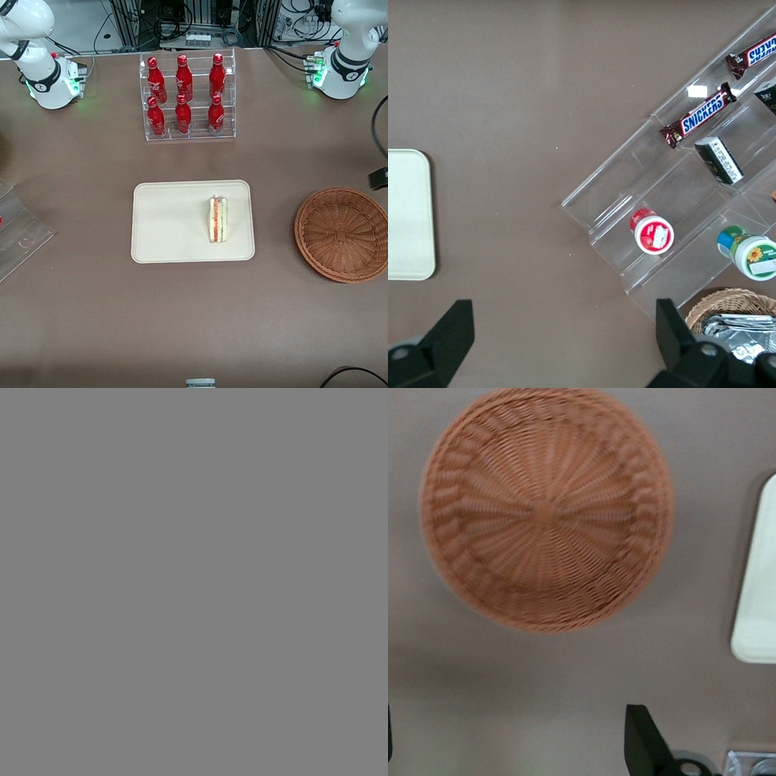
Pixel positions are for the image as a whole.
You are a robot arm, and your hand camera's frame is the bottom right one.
How far does the hand have to reach forward to get level with the empty basket located at (548,506)? [inches]
Answer:
Around 14.1 inches.
What vertical offset, in the gripper frame, lies between the empty basket located at (548,506) and the gripper's approach axis? [inches]
Answer:
Up 3.6 inches.
Where does the empty basket located at (548,506) sit, left or right, with respect to the gripper?
Answer:
Right.
